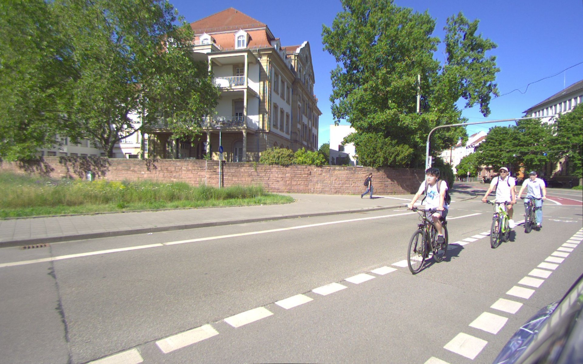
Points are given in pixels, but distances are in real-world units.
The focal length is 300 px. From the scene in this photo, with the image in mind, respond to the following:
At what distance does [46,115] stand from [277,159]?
2284cm

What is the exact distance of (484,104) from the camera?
23977mm

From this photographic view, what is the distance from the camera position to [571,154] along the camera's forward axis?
53.7 meters

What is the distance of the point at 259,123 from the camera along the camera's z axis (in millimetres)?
35535

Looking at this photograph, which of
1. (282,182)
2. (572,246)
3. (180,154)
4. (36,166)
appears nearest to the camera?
(572,246)

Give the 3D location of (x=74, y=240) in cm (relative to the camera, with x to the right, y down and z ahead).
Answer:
(-500, 141, 709)

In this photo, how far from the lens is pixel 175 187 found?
1426 cm

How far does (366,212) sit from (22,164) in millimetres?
32750

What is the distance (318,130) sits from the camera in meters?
70.5

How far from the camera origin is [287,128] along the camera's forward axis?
4497cm

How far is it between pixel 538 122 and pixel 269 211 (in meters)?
80.0

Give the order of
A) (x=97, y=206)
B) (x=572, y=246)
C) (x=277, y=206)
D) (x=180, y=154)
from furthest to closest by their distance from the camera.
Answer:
(x=180, y=154) > (x=277, y=206) > (x=97, y=206) > (x=572, y=246)

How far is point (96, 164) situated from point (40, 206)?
17340mm

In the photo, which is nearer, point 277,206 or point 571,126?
point 277,206

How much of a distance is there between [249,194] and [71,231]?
909 cm

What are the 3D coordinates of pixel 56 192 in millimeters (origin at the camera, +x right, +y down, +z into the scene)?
(-8735, 498, 11408)

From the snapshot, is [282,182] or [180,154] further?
[180,154]

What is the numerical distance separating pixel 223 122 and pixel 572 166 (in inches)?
2936

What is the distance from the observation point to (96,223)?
860 cm

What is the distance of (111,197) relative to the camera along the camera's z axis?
39.2 ft

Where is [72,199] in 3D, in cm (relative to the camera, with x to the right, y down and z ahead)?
(-795, 76, 1116)

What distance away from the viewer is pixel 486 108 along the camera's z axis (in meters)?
23.8

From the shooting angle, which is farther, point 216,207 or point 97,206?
point 216,207
